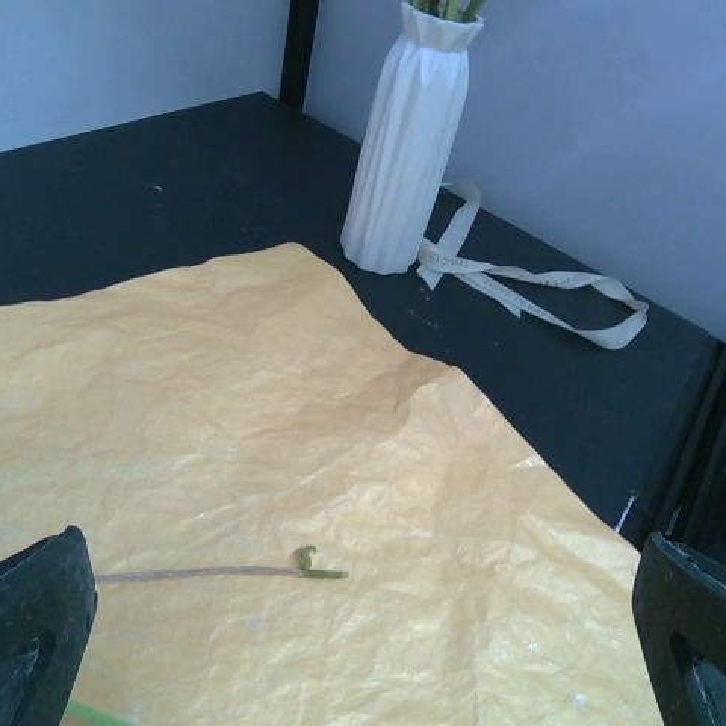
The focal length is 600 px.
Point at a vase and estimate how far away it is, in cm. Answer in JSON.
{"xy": [422, 89], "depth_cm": 48.5}
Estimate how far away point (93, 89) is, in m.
0.67
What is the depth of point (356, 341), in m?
0.53
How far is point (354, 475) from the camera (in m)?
0.42
